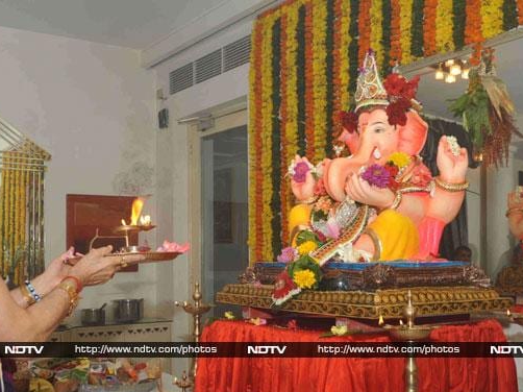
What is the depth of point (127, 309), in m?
6.461
